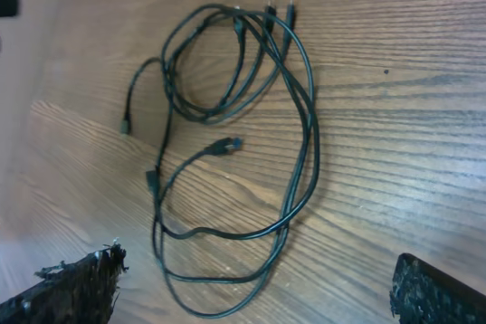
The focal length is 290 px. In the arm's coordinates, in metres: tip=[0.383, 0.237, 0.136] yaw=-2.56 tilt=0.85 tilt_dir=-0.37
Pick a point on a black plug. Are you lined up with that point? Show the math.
Black plug: pixel (228, 144)
Spot straight below the gripper: (368, 245)
Gap right in the picture ≈ -0.130 m
Gap up in the picture ≈ 0.095 m
Picture right, in the arm's axes = (cos(yaw), sin(yaw)) = (cos(-2.56), sin(-2.56)) = (-0.836, -0.549)
Picture up, in the arm's axes = (-sin(yaw), cos(yaw)) = (0.549, -0.836)
Move = gap right * picture right + gap up * picture up = -0.130 * (-0.836, -0.549) + 0.095 * (0.549, -0.836) = (0.161, -0.008) m
Goal = tip + move = (0.383, 0.237) + (0.161, -0.008) = (0.544, 0.229) m
Length of the move = sqrt(0.161^2 + (-0.008)^2) = 0.161 m
Lined up (within 0.02 m)? 0.161 >= 0.02, so no
